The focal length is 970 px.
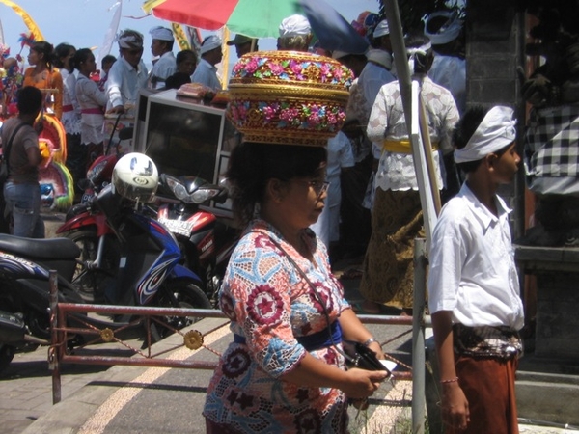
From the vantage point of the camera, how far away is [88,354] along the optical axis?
7.00 metres

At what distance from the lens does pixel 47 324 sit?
652 centimetres

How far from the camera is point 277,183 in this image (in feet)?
9.04

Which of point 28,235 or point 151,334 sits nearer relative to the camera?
point 151,334

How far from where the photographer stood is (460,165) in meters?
3.42

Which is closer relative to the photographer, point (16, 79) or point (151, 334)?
point (151, 334)

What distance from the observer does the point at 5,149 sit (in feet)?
26.8

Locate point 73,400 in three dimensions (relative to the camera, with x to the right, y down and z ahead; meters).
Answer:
(-1.18, 1.01, 5.30)

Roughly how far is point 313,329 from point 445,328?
642 mm

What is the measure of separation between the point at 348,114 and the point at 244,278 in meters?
5.84

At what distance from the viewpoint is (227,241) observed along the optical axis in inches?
310

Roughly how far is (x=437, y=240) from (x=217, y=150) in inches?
216

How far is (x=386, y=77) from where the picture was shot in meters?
7.69

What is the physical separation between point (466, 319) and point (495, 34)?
8.68 ft

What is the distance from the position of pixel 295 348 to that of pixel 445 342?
0.79 m

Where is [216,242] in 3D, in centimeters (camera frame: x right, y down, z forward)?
(-58, 20, 774)

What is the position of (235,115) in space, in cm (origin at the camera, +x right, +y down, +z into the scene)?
(-16, -30, 282)

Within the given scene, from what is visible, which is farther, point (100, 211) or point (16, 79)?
point (16, 79)

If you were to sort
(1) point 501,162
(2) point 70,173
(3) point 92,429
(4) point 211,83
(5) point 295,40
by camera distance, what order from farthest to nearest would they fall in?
1. (2) point 70,173
2. (4) point 211,83
3. (5) point 295,40
4. (3) point 92,429
5. (1) point 501,162

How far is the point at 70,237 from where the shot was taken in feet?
26.2

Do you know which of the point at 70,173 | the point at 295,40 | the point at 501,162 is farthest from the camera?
the point at 70,173

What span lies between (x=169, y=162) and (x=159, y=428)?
423 centimetres

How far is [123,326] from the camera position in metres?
5.79
